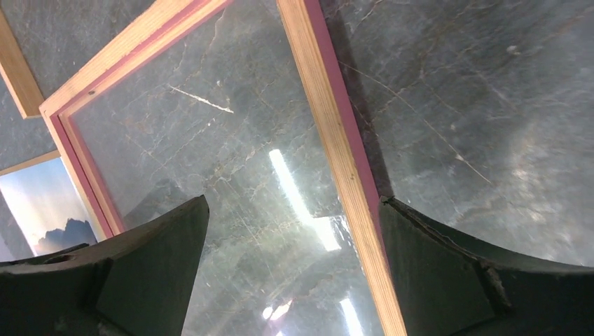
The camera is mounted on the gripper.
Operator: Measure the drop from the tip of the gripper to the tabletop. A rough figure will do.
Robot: The tips are 5 cm up.
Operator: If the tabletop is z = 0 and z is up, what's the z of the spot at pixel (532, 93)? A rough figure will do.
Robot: It's 0 cm up.
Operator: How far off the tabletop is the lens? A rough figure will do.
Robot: It's 17 cm up.
